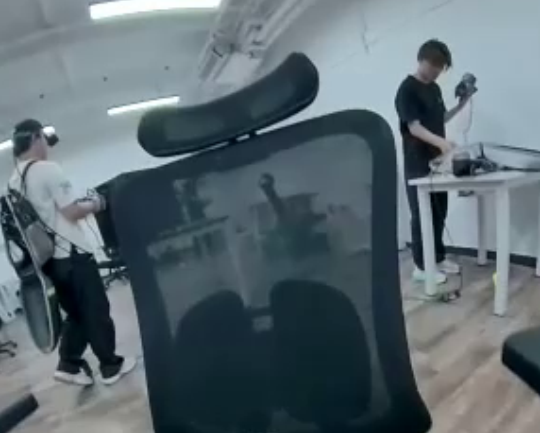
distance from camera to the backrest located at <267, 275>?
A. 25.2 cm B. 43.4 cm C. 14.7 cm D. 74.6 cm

B. 43.4 cm

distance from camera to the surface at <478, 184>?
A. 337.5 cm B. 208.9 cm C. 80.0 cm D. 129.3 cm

D. 129.3 cm

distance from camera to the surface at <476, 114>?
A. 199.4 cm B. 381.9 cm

A. 199.4 cm

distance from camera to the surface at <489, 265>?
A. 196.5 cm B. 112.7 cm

A. 196.5 cm

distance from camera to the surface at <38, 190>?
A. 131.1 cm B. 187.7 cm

A. 131.1 cm

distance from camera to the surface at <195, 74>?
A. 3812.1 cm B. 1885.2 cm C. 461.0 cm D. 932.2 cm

C. 461.0 cm

